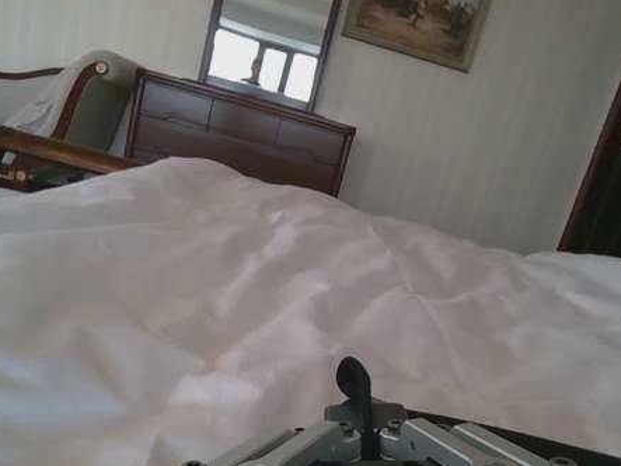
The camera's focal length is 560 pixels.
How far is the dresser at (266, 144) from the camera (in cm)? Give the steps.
Real size ≈ 113.2 cm
Opposite edges: (132, 112), (345, 164)
Size in the image = sqrt((345 - 132)^2 + (164 - 112)^2) = 219 px
Distance from the camera = focal length * real size / size in the image = 560 * 113.2 / 219 = 289.5 cm
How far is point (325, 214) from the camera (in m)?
1.081
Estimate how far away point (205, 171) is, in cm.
129.2
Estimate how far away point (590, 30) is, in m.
3.359
